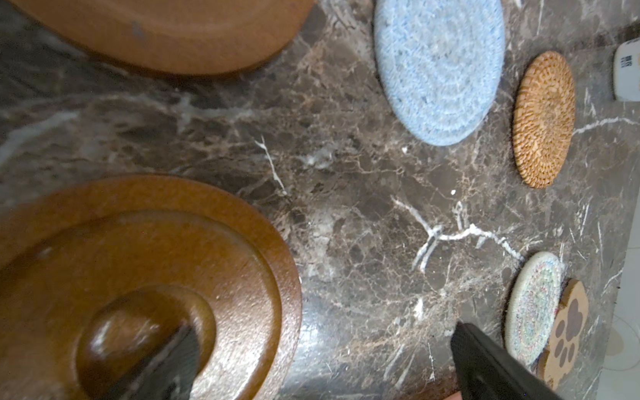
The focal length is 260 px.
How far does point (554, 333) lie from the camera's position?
0.955ft

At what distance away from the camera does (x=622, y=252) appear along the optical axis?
419mm

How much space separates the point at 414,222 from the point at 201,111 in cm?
12.7

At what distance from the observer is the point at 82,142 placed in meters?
0.080

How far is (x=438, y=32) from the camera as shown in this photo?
0.136 m

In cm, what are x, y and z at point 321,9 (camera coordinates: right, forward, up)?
(0.1, 11.1, 7.8)

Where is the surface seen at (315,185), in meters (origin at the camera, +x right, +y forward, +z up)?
(-0.002, 0.122, 0.006)

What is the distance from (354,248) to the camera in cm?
13.8

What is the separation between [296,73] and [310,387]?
145 millimetres

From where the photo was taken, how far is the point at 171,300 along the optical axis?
0.304ft

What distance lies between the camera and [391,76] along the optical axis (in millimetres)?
125

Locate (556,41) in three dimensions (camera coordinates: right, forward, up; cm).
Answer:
(20.6, 21.7, 12.9)

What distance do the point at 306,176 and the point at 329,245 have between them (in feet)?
0.115

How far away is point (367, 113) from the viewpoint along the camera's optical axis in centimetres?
13.0

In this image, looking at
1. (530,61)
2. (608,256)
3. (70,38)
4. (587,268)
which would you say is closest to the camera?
(70,38)

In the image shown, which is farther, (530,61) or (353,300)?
(530,61)

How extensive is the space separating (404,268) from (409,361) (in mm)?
65

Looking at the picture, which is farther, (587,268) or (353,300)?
(587,268)

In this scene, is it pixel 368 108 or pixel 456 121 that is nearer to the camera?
pixel 368 108

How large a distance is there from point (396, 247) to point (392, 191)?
3.2 cm

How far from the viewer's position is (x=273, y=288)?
10.8 cm

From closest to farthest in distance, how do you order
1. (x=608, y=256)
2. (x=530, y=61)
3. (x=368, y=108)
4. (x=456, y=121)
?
(x=368, y=108), (x=456, y=121), (x=530, y=61), (x=608, y=256)
